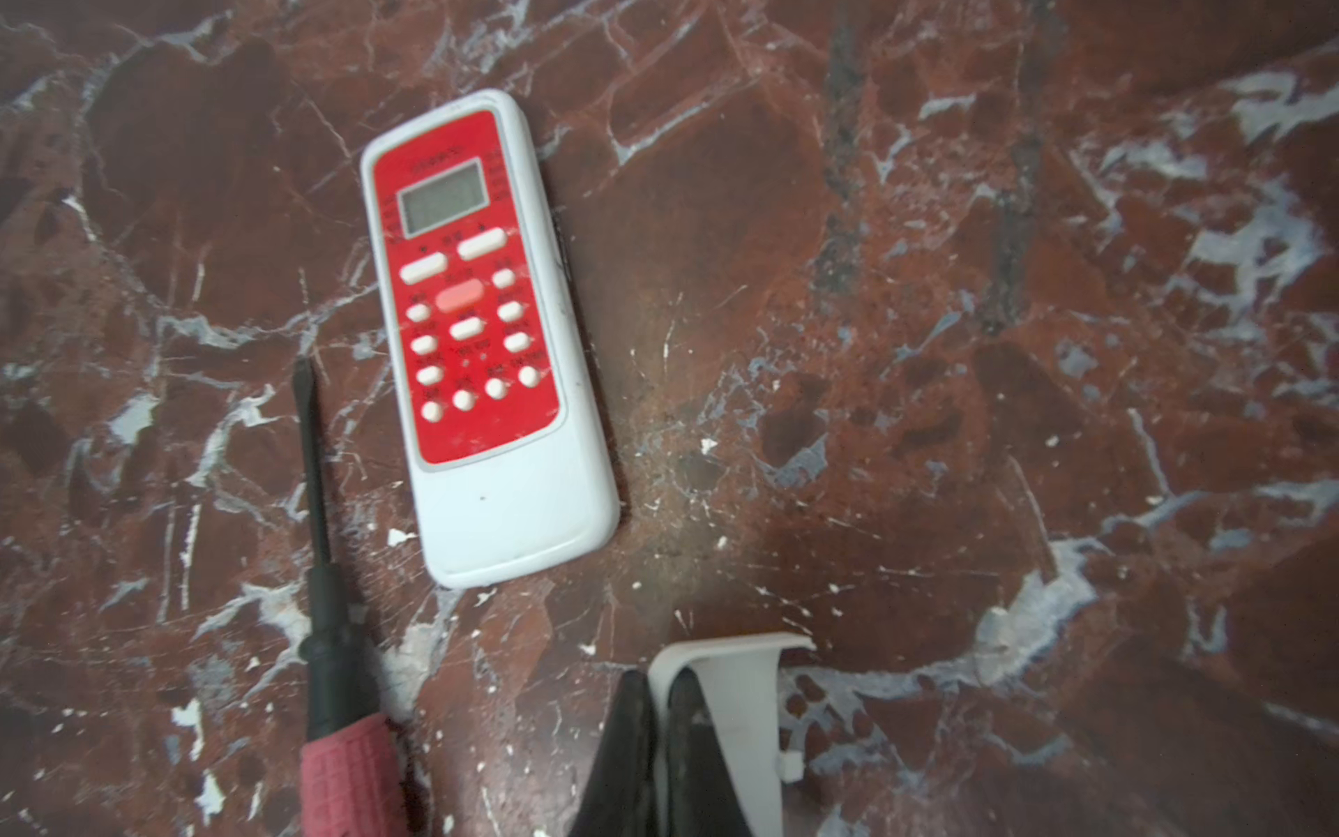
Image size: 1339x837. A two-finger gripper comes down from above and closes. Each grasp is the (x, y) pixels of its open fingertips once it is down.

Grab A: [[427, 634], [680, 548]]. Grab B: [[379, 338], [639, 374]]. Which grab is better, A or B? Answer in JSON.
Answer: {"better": "B", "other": "slips"}

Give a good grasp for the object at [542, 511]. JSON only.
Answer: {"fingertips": [[385, 376], [612, 290]]}

